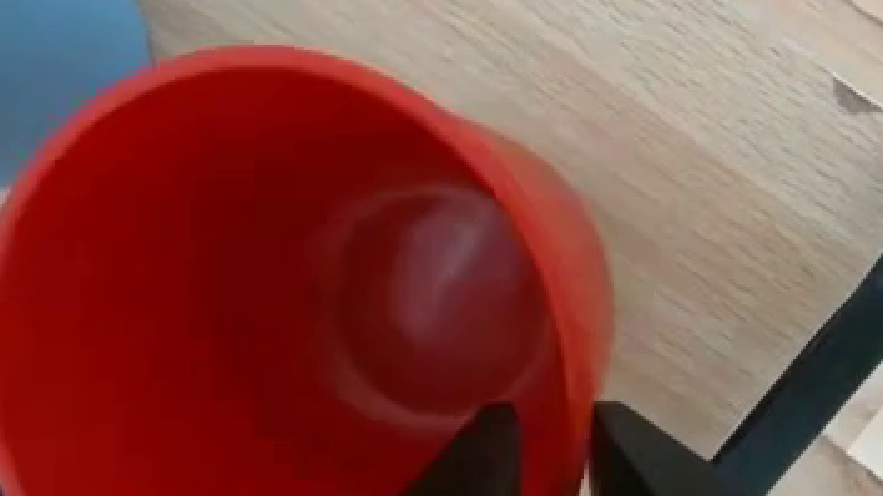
vertical end effector jog to the red mug at (198, 442) in wrist frame: Down by 0.018 metres.
forward reach from the gripper tips to the red mug at (198, 442): 0.027 metres.
end effector lateral offset to the red mug at (198, 442): Left by 0.061 metres.
